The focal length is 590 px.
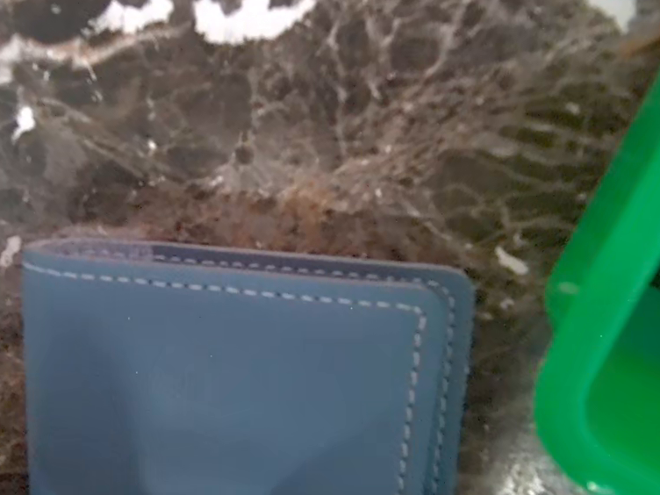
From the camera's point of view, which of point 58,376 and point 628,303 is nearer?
point 628,303

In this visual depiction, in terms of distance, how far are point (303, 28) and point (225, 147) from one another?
24mm

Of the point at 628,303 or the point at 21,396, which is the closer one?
the point at 628,303

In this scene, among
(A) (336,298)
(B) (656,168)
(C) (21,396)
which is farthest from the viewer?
(C) (21,396)

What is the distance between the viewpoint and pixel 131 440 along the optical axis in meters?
0.10

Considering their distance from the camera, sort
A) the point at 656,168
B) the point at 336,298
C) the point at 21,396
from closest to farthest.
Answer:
the point at 656,168, the point at 336,298, the point at 21,396

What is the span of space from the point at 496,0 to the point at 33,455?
109 mm

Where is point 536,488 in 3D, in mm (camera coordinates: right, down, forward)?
(37, 42, 114)

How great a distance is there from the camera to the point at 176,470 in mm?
99

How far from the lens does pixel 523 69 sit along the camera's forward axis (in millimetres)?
103

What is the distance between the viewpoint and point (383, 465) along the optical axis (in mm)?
97

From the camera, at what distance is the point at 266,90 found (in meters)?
0.11

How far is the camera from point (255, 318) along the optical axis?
94 millimetres

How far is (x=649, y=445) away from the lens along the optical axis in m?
0.07

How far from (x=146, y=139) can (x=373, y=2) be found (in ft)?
0.15

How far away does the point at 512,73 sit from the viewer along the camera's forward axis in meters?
0.10

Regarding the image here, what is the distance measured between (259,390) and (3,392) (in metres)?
0.06

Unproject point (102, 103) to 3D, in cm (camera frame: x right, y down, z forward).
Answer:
(-4.4, -2.5, 10.8)

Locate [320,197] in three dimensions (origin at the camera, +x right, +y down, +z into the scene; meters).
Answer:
(-0.002, -0.008, 0.108)

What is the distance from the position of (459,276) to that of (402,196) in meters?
0.02

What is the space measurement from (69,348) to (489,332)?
0.07 m

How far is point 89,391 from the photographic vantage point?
0.10 metres

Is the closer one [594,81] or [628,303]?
[628,303]
